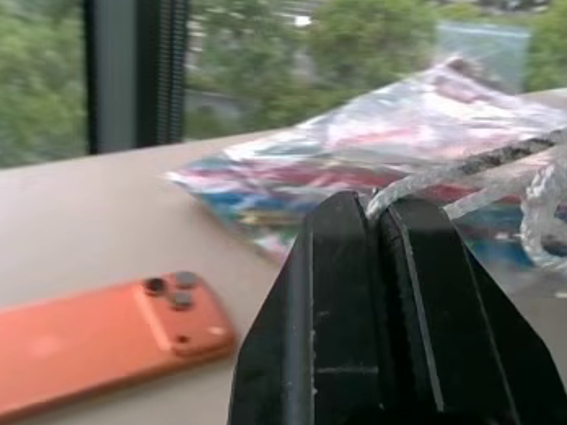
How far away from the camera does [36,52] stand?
944 mm

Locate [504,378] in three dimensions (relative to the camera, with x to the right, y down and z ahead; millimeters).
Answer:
(21, 16, 62)

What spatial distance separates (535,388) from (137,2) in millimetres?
891

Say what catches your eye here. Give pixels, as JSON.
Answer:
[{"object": "thin white cord", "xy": [525, 148]}]

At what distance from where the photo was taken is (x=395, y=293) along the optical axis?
2.91 inches

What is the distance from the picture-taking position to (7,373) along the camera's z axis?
13.30 inches

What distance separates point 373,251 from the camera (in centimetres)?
8.1

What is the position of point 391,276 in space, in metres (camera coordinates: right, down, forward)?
(0.013, 0.007, 0.076)

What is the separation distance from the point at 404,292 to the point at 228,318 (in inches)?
12.46

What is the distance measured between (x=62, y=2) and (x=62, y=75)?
0.114 metres

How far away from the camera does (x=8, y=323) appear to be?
36.7cm

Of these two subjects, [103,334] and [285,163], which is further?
[285,163]

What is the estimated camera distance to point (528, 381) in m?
0.062

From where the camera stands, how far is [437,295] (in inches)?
2.74

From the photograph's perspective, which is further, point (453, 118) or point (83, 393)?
point (453, 118)

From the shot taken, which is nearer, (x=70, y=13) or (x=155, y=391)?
(x=155, y=391)

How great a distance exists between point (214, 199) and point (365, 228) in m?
0.395

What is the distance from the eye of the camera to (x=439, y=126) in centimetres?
58.0
